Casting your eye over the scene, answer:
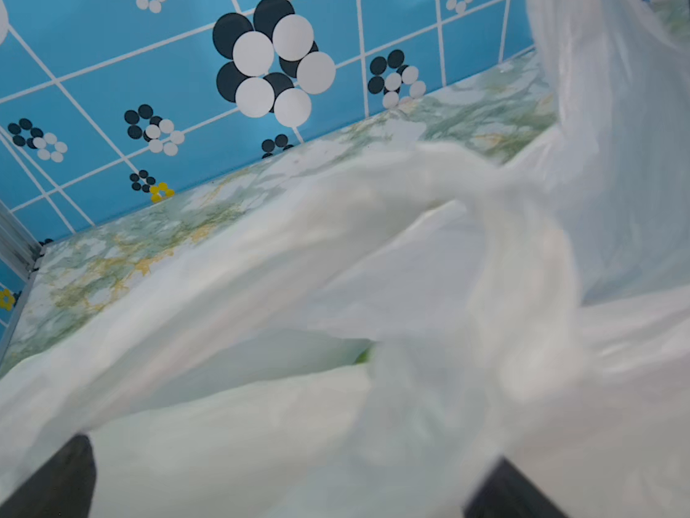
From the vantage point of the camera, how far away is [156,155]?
1.850 ft

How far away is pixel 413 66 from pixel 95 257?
510 millimetres

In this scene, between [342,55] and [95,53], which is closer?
[95,53]

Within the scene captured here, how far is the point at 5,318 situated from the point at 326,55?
0.58 meters

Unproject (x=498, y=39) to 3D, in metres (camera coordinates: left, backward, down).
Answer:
(-0.210, -0.604, -0.292)

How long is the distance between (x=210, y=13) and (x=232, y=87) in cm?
9.2

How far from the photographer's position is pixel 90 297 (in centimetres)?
47.0

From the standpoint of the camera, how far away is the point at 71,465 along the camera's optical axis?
0.08m

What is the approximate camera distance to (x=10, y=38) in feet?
1.37

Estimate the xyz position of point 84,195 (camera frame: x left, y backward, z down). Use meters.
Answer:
(0.397, -0.567, -0.091)

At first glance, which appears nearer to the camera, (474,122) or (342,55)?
(474,122)

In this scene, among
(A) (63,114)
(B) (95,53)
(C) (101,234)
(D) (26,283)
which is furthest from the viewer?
(D) (26,283)

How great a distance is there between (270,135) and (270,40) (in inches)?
4.98

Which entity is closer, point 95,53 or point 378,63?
point 95,53

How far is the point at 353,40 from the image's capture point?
1.797ft

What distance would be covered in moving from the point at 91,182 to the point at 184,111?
17.9cm

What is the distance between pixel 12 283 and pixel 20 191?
0.14m

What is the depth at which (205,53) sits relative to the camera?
499 millimetres

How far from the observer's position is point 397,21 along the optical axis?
549 millimetres

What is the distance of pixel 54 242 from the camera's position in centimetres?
59.8

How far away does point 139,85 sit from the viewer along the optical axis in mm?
497

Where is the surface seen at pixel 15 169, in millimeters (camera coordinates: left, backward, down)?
(472, -513, -119)

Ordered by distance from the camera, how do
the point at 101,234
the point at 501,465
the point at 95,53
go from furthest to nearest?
the point at 101,234 > the point at 95,53 > the point at 501,465
